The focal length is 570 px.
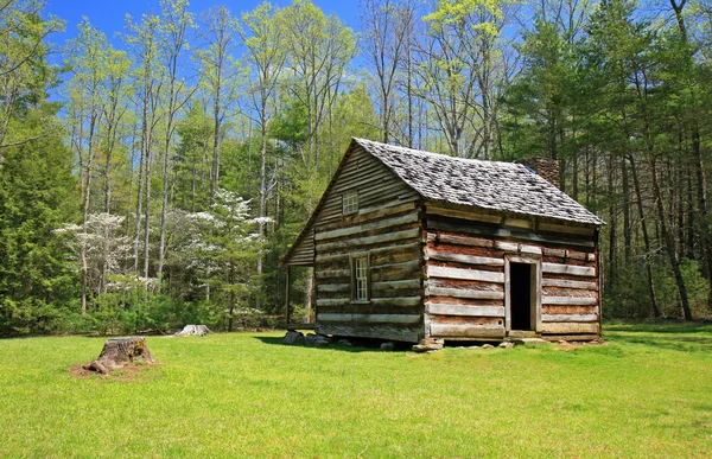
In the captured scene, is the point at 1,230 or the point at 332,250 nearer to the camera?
the point at 332,250

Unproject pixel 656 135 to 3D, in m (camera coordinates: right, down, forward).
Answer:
(14.37, -4.48, 27.17)

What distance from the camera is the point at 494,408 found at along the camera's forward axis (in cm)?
830

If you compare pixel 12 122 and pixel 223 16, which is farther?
pixel 223 16

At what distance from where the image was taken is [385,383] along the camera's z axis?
33.4ft

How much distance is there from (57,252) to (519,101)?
2794cm

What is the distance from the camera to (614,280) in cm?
3180

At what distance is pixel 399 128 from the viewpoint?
42.1m

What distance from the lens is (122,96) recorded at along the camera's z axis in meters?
34.7

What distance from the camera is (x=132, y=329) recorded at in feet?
84.3

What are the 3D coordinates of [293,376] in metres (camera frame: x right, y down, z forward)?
(-1.18, 2.78, 10.76)

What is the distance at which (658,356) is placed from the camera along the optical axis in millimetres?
15062

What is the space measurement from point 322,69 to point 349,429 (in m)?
34.6

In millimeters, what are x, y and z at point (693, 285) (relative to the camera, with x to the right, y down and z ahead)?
(16807, 2776, 28312)

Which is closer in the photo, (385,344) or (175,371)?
(175,371)

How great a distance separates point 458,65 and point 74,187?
25131 mm

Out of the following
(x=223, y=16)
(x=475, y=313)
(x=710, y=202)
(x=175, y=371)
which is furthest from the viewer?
(x=223, y=16)

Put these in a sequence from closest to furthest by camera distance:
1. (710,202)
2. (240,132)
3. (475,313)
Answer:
1. (475,313)
2. (710,202)
3. (240,132)

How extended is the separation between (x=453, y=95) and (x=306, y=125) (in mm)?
13765

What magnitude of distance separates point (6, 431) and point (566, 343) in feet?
50.2

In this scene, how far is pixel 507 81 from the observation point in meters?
37.2

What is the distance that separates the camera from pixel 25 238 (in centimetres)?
3050

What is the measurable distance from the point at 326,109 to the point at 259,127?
6505mm
